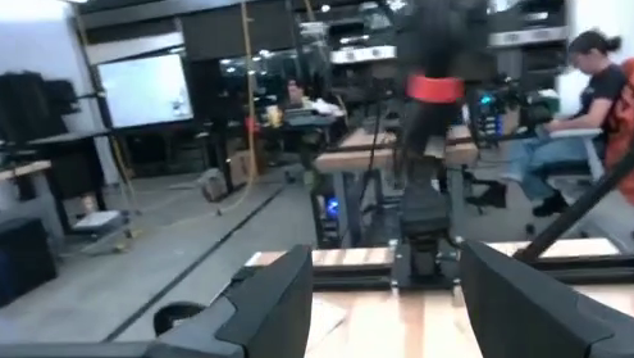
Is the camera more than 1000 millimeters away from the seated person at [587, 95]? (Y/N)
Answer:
Y
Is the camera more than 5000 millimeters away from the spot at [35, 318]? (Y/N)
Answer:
N
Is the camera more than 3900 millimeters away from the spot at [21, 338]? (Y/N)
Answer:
N
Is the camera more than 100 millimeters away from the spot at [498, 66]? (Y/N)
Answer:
Y
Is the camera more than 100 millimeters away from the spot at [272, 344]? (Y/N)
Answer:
N
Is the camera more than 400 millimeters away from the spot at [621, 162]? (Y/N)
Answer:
Y
